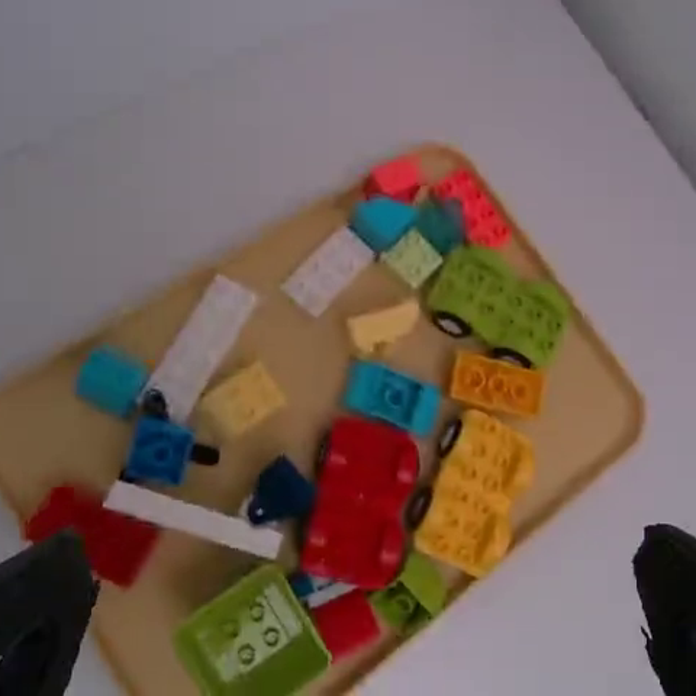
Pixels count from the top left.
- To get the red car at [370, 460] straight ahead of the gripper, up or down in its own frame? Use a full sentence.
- In the tool frame, pointing straight at the red car at [370, 460] requires the gripper to move down.
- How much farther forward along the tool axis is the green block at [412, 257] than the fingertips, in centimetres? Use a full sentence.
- The forward offset of the green block at [412, 257] from the gripper's fingertips along the tool axis is 31.0cm.
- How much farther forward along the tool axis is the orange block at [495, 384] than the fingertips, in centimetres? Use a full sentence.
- The forward offset of the orange block at [495, 384] from the gripper's fingertips along the tool axis is 26.5cm.
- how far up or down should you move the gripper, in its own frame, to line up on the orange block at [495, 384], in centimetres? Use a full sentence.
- For the arm to point straight at the orange block at [495, 384], its up/down shift in the end effector's frame is 11.5cm down.
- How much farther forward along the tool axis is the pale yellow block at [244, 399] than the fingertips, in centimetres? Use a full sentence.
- The forward offset of the pale yellow block at [244, 399] from the gripper's fingertips along the tool axis is 23.2cm.
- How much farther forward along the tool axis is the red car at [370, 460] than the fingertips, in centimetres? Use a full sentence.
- The forward offset of the red car at [370, 460] from the gripper's fingertips along the tool axis is 21.4cm.
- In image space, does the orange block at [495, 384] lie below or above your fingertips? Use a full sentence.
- The orange block at [495, 384] appears above the fingertips in the picture.
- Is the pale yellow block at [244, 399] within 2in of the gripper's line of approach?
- no
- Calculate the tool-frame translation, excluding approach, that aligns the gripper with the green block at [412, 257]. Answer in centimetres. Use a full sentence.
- To line the gripper up with the green block at [412, 257] in its own frame, it should move 3.2cm right and 4.0cm down.
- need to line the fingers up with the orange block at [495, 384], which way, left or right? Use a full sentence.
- In the photo, the orange block at [495, 384] is found to the right of the gripper.
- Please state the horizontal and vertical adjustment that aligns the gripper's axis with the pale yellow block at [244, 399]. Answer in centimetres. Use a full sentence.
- The sideways and vertical offset from the gripper's axis to the pale yellow block at [244, 399] is 7.5cm left and 10.7cm down.
